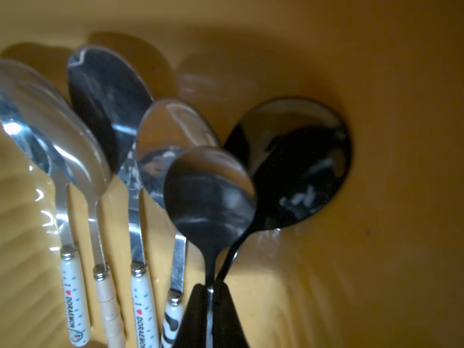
Compute the depth of the small steel spoon located at (46, 114) in camera coordinates.
0.074 m.
Need to align with the small steel spoon located at (46, 114): what's my horizontal and vertical correction?
Left by 0.061 m; up by 0.075 m.
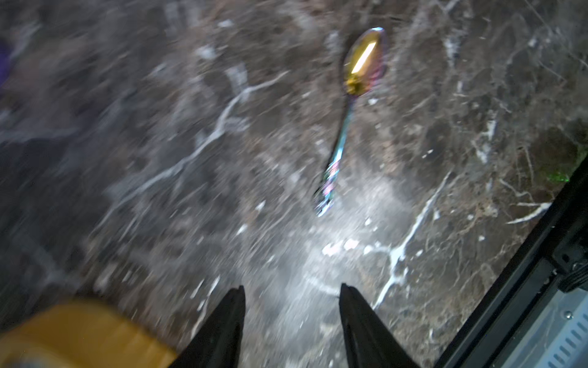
Compute the depth of the spoon located at (364, 67) in camera coordinates.
0.194 m.
Need to align with the spoon located at (364, 67): what's my horizontal and vertical correction?
Right by 0.071 m; up by 0.089 m.
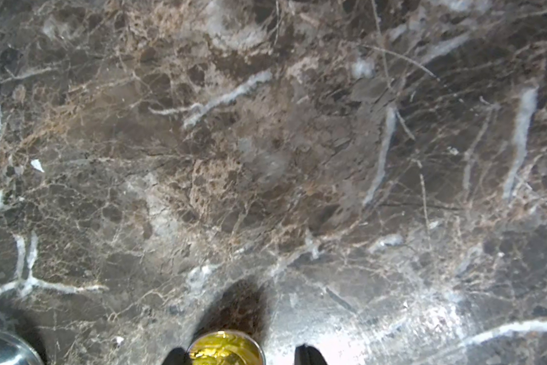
Compute the depth of the spoon located at (6, 360) in camera coordinates.
0.178 m.
Need to align with the spoon located at (6, 360): what's my horizontal and vertical correction?
Left by 0.129 m; down by 0.078 m.
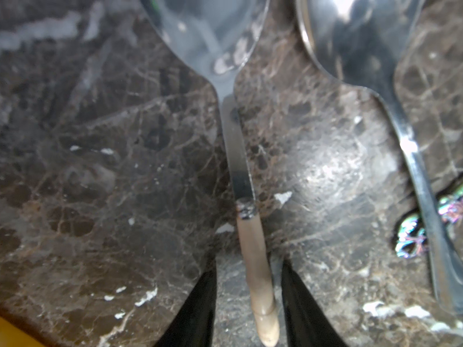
Compute the depth of the spoon located at (354, 33) in camera coordinates.
0.059 m.
Need to align with the spoon located at (354, 33): what's my horizontal and vertical correction?
Right by 0.033 m; up by 0.096 m.
